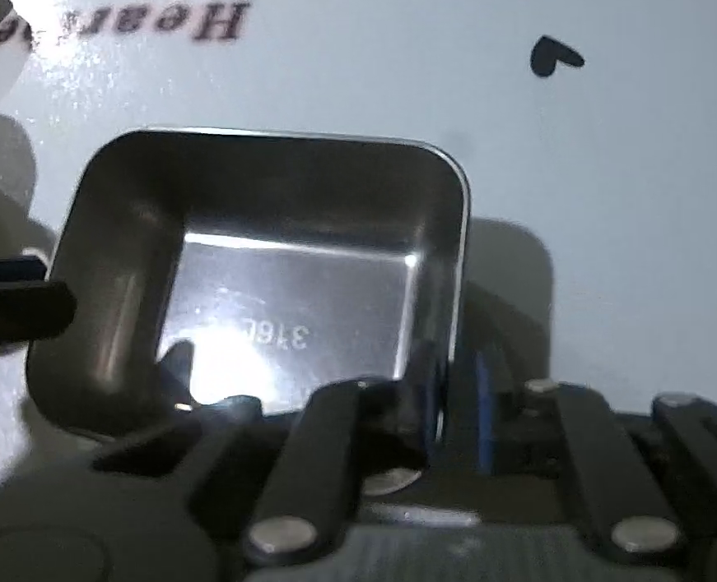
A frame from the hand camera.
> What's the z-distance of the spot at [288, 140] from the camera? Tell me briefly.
From the viewpoint of this photo, the spot at [288, 140] is 16.2 cm away.
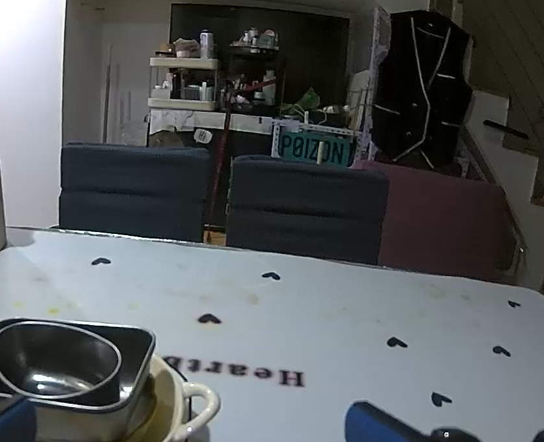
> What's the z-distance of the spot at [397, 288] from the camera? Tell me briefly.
From the viewpoint of this photo, the spot at [397, 288] is 72.7 cm away.
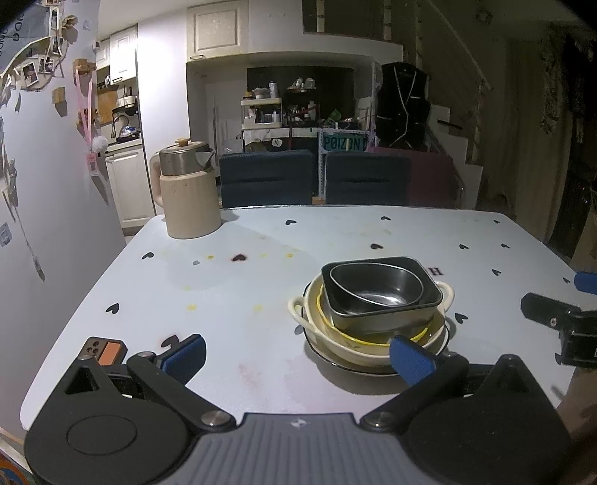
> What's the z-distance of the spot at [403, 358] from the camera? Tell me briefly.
From the viewpoint of this photo, the spot at [403, 358] is 11.7 cm away.
